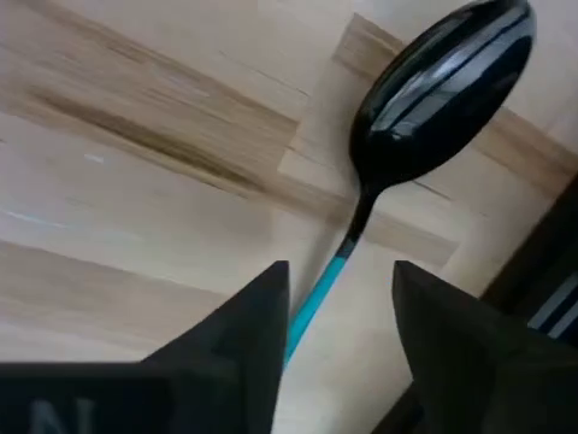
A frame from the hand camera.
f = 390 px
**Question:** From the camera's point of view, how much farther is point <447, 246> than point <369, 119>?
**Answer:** Around 3.6 cm, I think.

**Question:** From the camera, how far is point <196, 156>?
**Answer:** Its depth is about 9.8 cm.

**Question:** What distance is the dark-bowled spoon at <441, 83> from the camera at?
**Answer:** Close to 8.3 cm.

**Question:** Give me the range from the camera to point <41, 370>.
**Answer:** Around 3.6 cm.

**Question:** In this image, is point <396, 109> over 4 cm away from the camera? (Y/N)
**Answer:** Y

